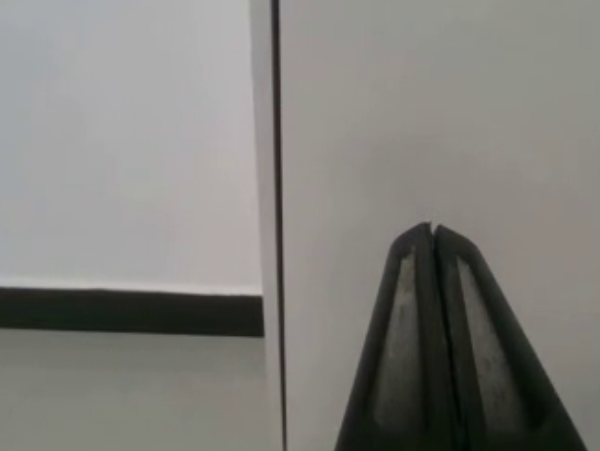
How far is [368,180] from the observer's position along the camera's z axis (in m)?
0.309

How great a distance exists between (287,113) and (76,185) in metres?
0.485

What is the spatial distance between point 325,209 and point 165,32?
34.2 centimetres

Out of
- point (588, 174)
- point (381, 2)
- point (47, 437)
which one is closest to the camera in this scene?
point (381, 2)

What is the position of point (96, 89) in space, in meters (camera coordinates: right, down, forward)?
(-0.194, -0.131, 0.632)

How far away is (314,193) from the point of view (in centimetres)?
31.4

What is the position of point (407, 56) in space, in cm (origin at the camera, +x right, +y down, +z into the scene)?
(4.8, -7.4, 26.7)

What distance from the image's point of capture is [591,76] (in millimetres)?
272

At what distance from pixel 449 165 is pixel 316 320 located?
13.3 centimetres

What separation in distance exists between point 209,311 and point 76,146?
26.0cm

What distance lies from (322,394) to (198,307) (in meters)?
0.406

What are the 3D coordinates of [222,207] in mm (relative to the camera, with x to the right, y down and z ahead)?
(-85, -19, 711)

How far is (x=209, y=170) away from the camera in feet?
2.234

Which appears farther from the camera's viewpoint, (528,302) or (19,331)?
(19,331)

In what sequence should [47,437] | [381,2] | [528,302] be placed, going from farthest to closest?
[47,437]
[528,302]
[381,2]

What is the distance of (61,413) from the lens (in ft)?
2.452

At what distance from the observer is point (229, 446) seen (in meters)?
0.706

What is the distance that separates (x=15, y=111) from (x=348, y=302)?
453mm

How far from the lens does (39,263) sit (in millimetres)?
786

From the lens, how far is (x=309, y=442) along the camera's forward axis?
463 mm

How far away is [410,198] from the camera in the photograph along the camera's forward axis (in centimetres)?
31.7

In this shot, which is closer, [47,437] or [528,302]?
[528,302]

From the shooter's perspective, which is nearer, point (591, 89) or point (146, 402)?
point (591, 89)
